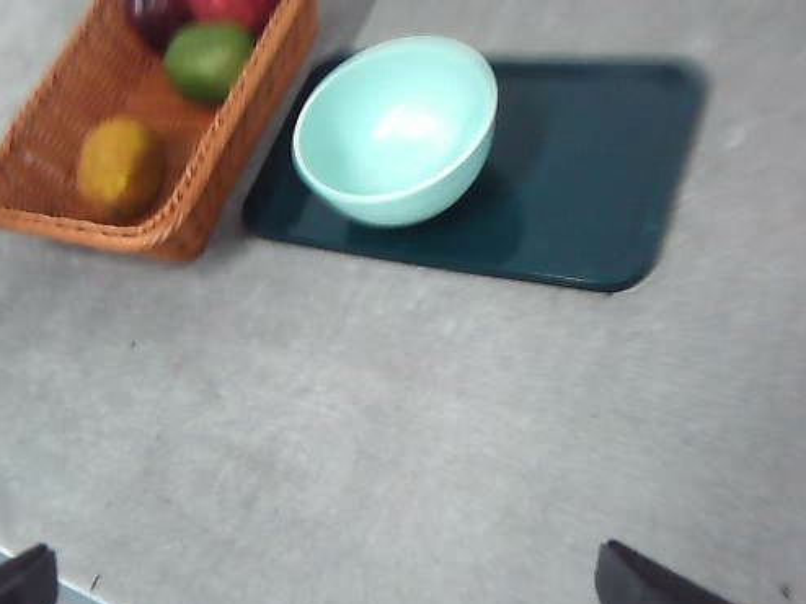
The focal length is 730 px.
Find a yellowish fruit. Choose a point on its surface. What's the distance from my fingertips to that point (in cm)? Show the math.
Where the fingertips would meet: pixel (332, 566), depth ≈ 12.3 cm
Yellowish fruit: pixel (118, 164), depth ≈ 50.1 cm
Ahead = object depth - fingertip depth = 50.1 - 12.3 = 37.8 cm
Right of the fingertips ≈ -14.2 cm
Down from the fingertips ≈ -18.3 cm
Straight-line distance = sqrt(ahead^2 + right^2 + down^2) = sqrt(37.8^2 + (-14.2)^2 + (-18.3)^2) = 44.3 cm
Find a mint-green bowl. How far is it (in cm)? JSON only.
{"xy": [395, 128], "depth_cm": 47.9}
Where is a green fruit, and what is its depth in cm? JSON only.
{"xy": [209, 59], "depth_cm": 51.2}
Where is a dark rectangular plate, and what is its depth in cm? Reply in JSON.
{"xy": [591, 180], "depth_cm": 42.5}
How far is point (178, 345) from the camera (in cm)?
48.3
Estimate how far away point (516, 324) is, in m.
0.407
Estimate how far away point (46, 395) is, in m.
0.503
